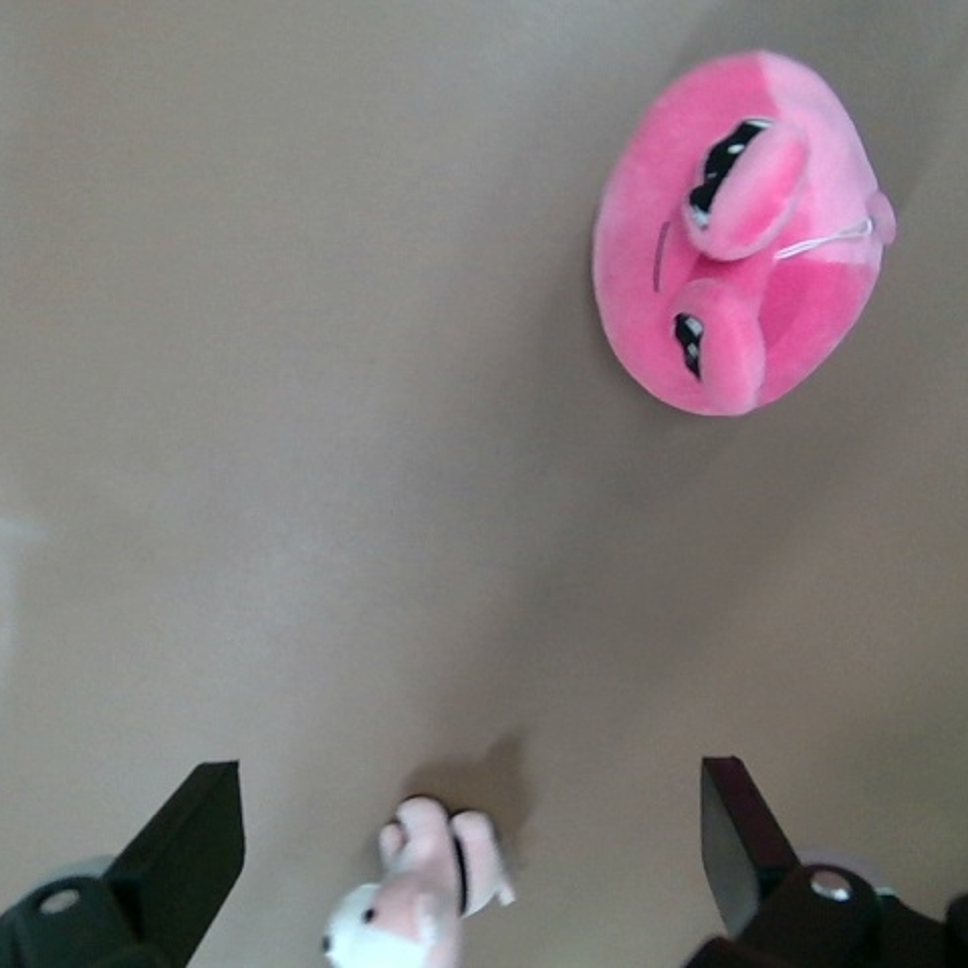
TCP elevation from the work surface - 40.2 centimeters
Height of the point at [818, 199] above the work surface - 13.7 centimeters
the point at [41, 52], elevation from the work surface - 0.0 centimeters
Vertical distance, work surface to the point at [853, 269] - 12.5 centimeters
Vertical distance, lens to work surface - 51.9 centimeters
